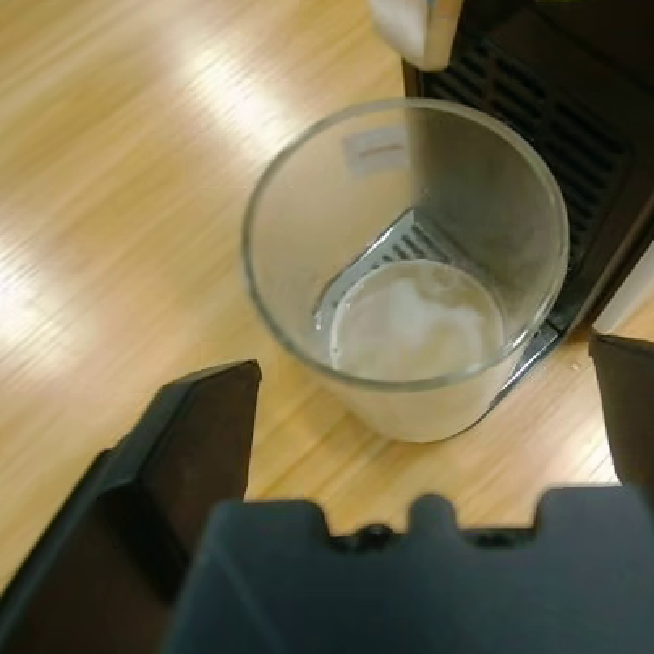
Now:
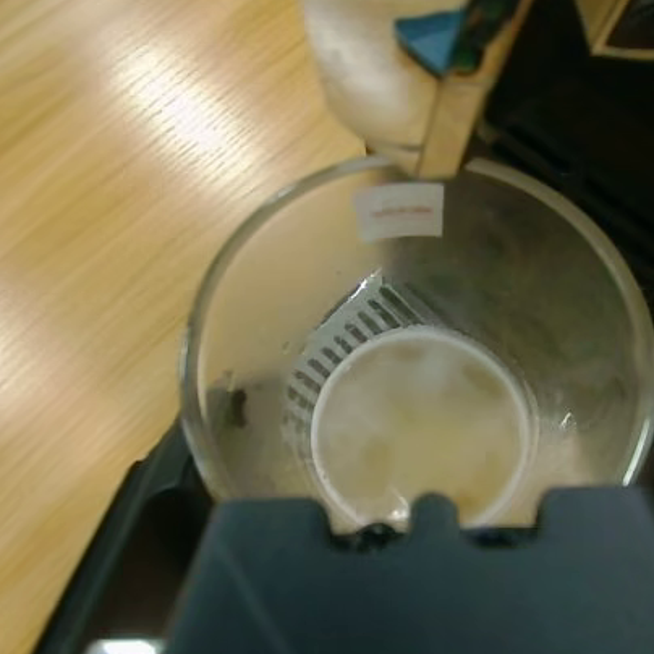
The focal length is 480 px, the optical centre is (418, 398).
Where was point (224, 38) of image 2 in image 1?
[291, 23]
